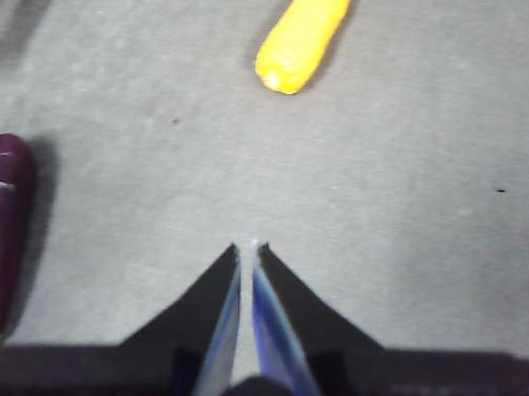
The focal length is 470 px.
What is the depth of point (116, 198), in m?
0.359
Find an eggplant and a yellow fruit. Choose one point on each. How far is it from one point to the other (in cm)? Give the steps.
Eggplant: pixel (3, 167), depth ≈ 33.4 cm
Yellow fruit: pixel (293, 49), depth ≈ 35.2 cm
Gap in the image plane ≈ 22.4 cm
Depth gap = 35.2 - 33.4 = 1.8 cm
Distance = sqrt(gap in the image plane^2 + depth gap^2) = sqrt(22.4^2 + 1.8^2) = 22.5 cm
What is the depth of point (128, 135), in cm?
38.2
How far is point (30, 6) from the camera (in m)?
0.460
